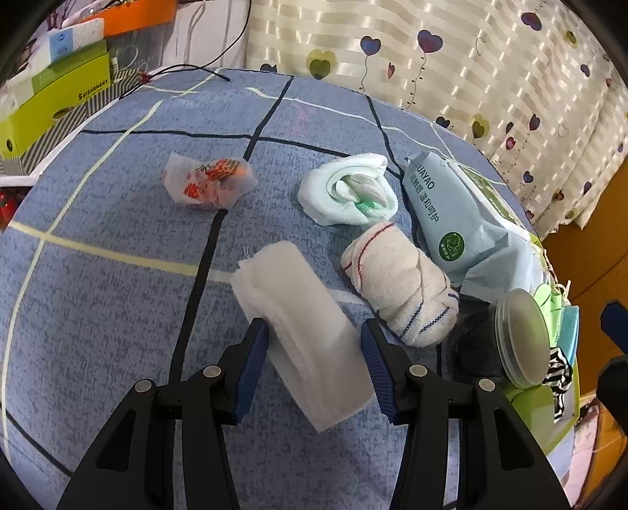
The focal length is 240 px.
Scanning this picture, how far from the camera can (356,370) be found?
112 mm

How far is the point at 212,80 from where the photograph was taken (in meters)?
0.311

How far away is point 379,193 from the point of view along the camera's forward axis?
15.0 centimetres

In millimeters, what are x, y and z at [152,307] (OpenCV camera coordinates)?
(-92, 25, 116)

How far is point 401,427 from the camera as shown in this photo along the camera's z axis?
0.114 metres

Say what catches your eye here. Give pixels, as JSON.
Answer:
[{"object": "heart-print curtain", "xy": [451, 66]}]

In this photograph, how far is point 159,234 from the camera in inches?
5.58

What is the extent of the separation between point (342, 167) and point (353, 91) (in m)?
0.396

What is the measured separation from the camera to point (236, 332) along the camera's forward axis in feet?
0.404

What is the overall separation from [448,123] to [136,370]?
75.3 cm

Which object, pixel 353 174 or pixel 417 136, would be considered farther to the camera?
pixel 417 136

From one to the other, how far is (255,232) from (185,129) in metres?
0.170

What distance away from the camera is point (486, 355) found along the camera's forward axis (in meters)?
0.115

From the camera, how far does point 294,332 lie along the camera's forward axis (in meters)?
0.115

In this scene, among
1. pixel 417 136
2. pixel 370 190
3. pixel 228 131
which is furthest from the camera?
pixel 417 136

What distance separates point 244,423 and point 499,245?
19.8 centimetres

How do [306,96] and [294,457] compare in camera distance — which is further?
[306,96]

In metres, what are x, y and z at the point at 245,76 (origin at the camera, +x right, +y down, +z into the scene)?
(-0.126, -0.353, 0.343)
